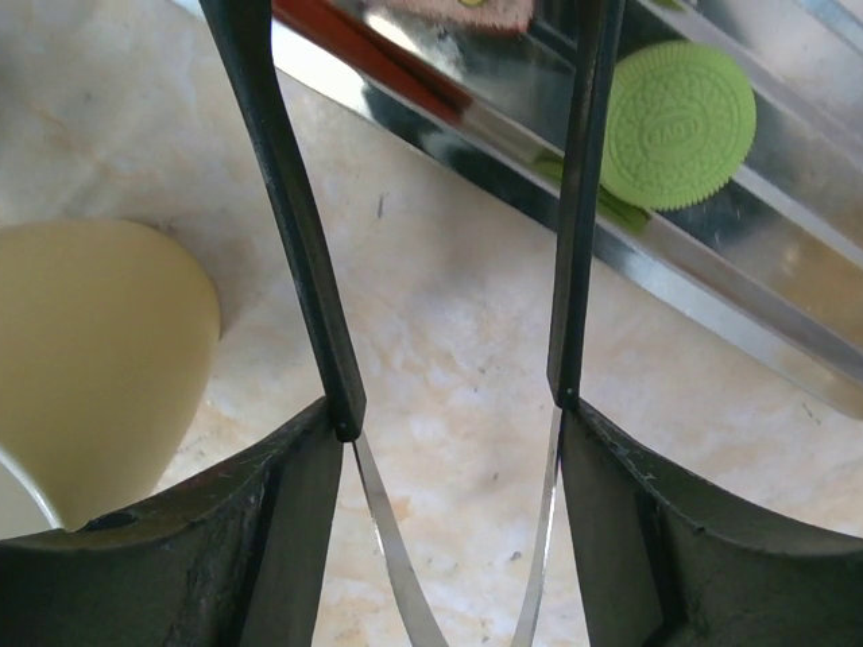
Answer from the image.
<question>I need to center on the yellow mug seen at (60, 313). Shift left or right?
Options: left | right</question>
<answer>left</answer>
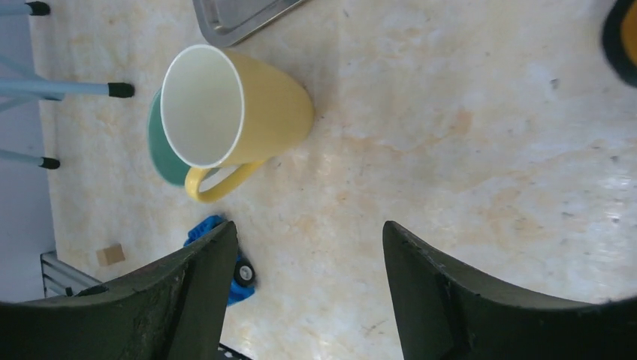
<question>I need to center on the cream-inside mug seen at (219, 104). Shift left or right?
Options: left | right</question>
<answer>left</answer>
